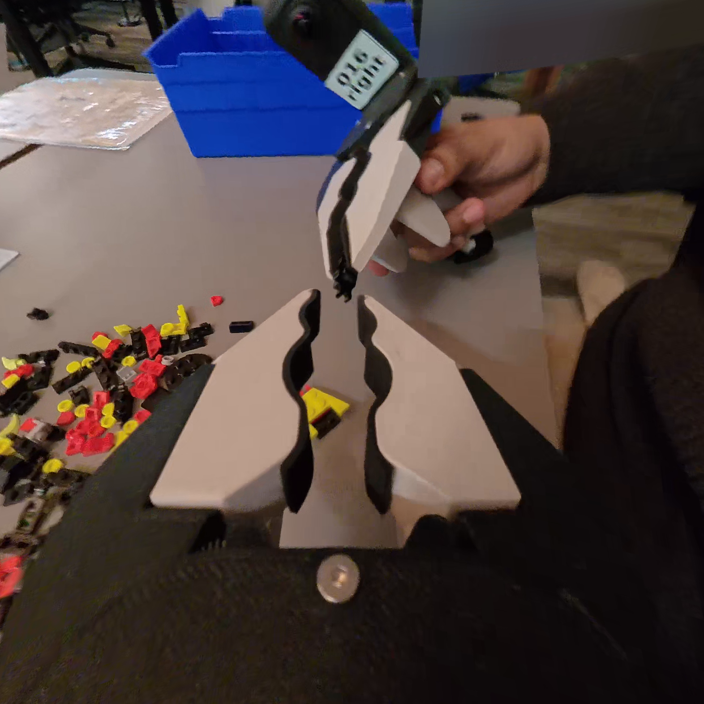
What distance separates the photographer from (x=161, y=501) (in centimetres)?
6.5

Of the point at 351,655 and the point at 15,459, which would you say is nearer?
the point at 351,655

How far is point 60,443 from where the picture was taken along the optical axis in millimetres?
205

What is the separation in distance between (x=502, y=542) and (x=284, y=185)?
0.388 m

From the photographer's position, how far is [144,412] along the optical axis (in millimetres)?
215

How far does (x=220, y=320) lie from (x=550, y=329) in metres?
0.254

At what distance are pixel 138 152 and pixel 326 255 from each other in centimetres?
40.5

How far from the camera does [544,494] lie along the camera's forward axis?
6.7 centimetres

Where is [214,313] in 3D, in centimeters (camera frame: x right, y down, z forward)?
(-10.3, -3.0, 26.6)

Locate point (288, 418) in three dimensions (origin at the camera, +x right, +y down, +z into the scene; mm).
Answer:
(-14, 14, 80)

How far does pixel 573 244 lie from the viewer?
1.448 m

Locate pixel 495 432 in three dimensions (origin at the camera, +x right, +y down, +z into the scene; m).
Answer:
(0.030, 0.017, 0.079)

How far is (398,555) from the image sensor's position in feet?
0.179

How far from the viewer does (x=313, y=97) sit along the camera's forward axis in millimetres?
355

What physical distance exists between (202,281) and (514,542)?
28.4 cm

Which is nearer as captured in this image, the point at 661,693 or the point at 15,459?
the point at 661,693

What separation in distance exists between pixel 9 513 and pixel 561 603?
0.807 feet

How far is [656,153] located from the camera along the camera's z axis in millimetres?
254

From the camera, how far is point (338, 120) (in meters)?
0.375

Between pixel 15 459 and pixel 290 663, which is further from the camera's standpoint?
pixel 15 459

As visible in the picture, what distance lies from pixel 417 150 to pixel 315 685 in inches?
7.26
